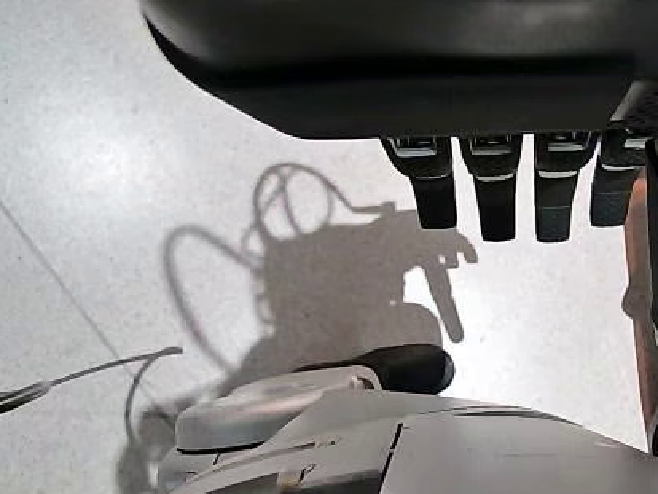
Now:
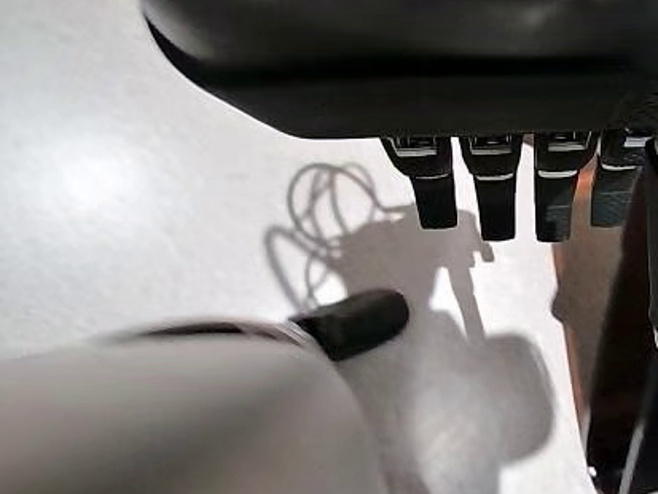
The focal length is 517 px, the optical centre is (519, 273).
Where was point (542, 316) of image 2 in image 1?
[614, 307]
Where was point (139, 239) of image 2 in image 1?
[245, 209]
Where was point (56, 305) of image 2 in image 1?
[165, 268]
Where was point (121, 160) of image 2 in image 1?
[231, 130]
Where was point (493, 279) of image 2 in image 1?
[569, 268]
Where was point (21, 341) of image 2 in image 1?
[131, 302]
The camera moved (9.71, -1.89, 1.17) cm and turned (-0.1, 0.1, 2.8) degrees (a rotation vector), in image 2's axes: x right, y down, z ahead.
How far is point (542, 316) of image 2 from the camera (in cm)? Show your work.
Match in image 1: (614, 307)
Lens distortion: small
Corrected for the turn = (614, 307) rotated by (0.1, -0.1, -2.8) degrees = (615, 301)
Disparity in x = 615 - 542 = 73 px
Pixels from centre = 615 - 519 = 96 px
Depth = (focal length * move right - pixels from centre * move ahead) / disparity = (517 * 9.71 - 96 * 1.17) / 73 = (5020.07 - 112.32) / 73 = 4907.75 / 73 = 67.2 cm
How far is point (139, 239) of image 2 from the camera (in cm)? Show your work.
Match in image 1: (245, 209)
Lens distortion: small
Corrected for the turn = (245, 209) rotated by (0.1, -0.1, -2.8) degrees = (241, 222)
Disparity in x = 241 - 139 = 102 px
Pixels from centre = 241 - 519 = -278 px
Depth = (focal length * move right - pixels from centre * move ahead) / disparity = (517 * 9.71 - (-278) * 1.17) / 102 = (5020.07 - (-325.26)) / 102 = 5345.33 / 102 = 52.4 cm
